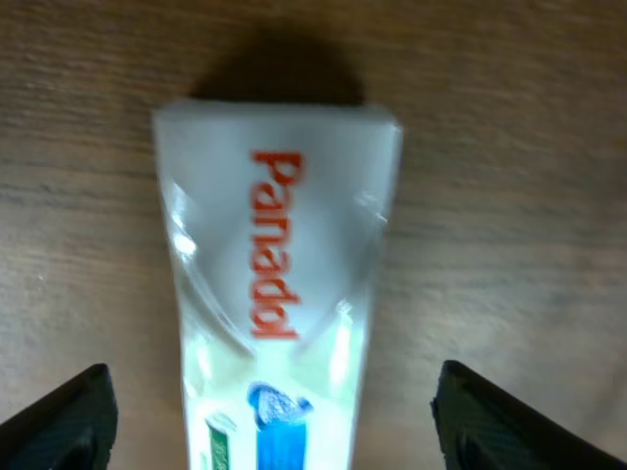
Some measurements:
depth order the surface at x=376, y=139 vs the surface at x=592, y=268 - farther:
the surface at x=592, y=268
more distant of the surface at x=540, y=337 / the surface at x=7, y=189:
the surface at x=540, y=337
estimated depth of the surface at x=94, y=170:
11.5 centimetres
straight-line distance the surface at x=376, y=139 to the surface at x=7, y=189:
10.5 centimetres
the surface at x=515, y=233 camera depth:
13.1 centimetres
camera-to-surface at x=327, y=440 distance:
12.5 centimetres
